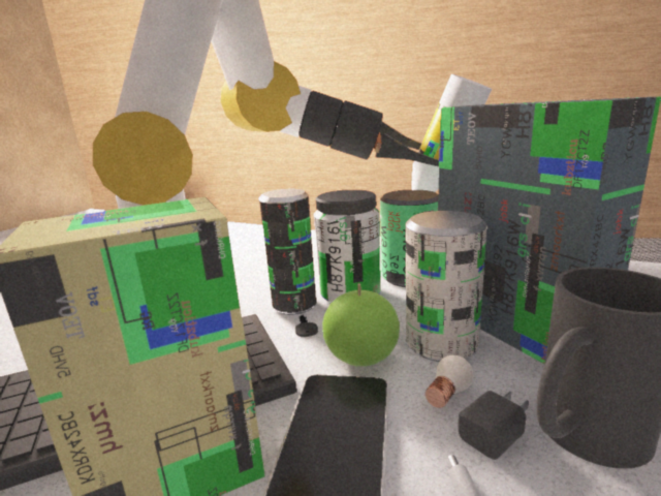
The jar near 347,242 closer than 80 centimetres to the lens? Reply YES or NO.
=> YES
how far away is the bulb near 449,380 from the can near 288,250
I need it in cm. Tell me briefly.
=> Just about 20.6 centimetres.
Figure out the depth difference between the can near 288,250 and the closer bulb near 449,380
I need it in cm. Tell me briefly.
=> About 12.6 centimetres.
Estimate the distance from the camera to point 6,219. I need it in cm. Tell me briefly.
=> 91.6 centimetres or so.
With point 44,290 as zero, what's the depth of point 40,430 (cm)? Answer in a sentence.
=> Point 40,430 is 11.2 centimetres farther back.
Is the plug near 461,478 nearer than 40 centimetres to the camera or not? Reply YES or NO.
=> YES
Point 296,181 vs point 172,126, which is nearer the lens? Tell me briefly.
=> Should be point 172,126.
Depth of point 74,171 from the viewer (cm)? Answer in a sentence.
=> Its depth is about 103.7 centimetres.
